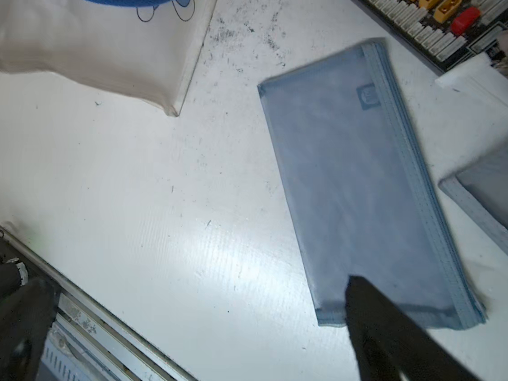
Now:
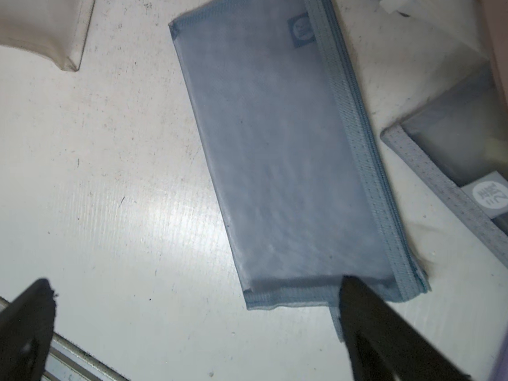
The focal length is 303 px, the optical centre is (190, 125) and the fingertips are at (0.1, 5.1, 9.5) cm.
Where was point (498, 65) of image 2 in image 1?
out of view
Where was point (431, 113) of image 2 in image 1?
[482, 169]
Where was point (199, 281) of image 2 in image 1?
[274, 298]
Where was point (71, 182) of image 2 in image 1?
[165, 205]
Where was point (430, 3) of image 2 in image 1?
[476, 85]
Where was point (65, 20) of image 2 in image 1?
[173, 79]
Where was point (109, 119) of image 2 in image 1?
[201, 156]
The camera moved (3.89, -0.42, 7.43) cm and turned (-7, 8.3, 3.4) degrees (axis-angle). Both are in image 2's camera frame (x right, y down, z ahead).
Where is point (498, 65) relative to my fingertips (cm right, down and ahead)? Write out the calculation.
Same point in image 1: out of view, so can't triangulate
Estimated depth ≈ 14.3 cm
Right of the camera ≈ 14.6 cm
Down from the camera ≈ -2.6 cm
Offset = (right, down, depth) - fingertips = (14.6, -2.6, 14.3) - (0.1, 5.1, 9.5) = (14.5, -7.7, 4.8) cm
If I closed now, would that point be between the fingertips? no
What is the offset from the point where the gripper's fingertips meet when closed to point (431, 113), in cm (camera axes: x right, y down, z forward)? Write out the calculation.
Same point in image 1: (482, 169)
Lens distortion: small
Without the rotation = (482, 169) rotated by (7, -8.3, -3.4) degrees = (407, 115)
Shift in x = 407 - 431 = -24 px
Pixels from centre = 407 - 190 = 217 px
Depth = (focal length * move right - pixels from centre * move ahead) / shift = (303 * 3.89 - 217 * 7.43) / (-24) = (1178.67 - 1612.31) / (-24) = -433.64 / (-24) = 18.1 cm
Right of the camera = (x - centre x) * depth / focal length = (431 - 190) * 18.1 / 303 = 14.4 cm
Down from the camera = (y - centre y) * depth / focal length = (113 - 125) * 18.1 / 303 = -0.7 cm
Offset = (right, down, depth) - fingertips = (14.4, -0.7, 18.1) - (0.1, 5.1, 9.5) = (14.3, -5.8, 8.6) cm
If I closed now, would that point be between the fingertips? no
